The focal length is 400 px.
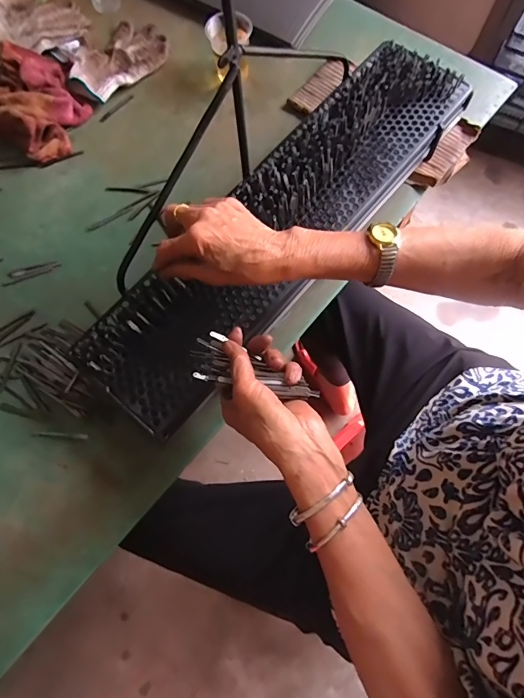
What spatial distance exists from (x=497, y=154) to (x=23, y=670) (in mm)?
1919

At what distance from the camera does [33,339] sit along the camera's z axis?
1.686ft

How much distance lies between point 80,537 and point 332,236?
41.3cm

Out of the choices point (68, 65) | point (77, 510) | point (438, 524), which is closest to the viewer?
point (438, 524)

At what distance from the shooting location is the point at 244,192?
47.9cm

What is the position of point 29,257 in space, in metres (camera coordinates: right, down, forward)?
(-0.321, -0.127, 0.555)

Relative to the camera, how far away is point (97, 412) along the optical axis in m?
0.480

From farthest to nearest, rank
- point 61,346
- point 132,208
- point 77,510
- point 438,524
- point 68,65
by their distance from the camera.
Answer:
point 68,65, point 132,208, point 61,346, point 77,510, point 438,524

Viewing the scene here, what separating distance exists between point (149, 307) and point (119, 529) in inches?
9.50

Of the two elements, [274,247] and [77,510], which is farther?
[77,510]

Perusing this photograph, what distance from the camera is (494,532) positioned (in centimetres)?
29.2

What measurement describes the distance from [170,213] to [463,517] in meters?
0.386

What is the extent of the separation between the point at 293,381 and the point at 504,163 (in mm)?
1415

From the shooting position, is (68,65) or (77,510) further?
(68,65)

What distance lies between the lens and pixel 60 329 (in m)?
0.518

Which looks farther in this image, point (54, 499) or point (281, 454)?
point (54, 499)

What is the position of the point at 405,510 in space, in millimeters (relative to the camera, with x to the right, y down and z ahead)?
(144, 163, 406)

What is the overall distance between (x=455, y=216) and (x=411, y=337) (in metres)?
0.967

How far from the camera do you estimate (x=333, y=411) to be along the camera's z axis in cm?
105.6

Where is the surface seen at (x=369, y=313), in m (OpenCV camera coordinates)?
(0.157, -0.052, 0.589)

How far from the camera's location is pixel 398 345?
0.561 meters

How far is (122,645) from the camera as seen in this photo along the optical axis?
91.0 cm

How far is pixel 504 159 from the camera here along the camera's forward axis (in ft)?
4.395
